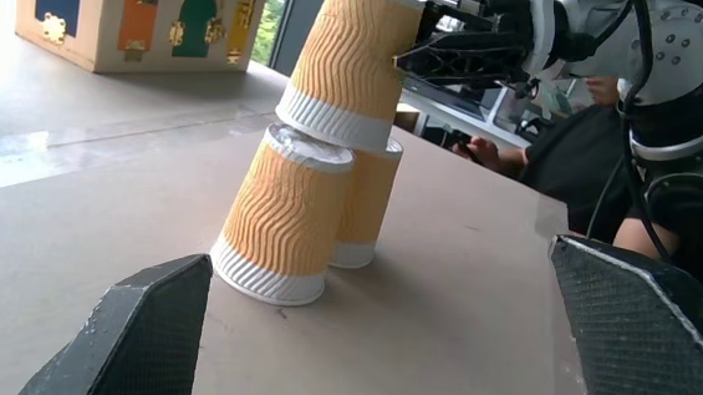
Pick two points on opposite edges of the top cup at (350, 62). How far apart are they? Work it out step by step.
True size: about 6.0 cm
Endpoints: (306, 44), (399, 83)
Apparent size = sqrt((399 - 306)^2 + (83 - 44)^2) = 101 px
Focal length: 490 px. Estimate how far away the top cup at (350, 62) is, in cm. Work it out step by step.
Distance = focal length * true size / apparent size = 490 * 6.0 / 101 = 29.1 cm
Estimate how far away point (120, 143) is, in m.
0.406
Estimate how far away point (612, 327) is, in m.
0.079
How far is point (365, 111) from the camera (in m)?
0.291
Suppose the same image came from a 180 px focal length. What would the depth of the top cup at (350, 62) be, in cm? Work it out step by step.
Distance = focal length * true size / apparent size = 180 * 6.0 / 101 = 10.7 cm
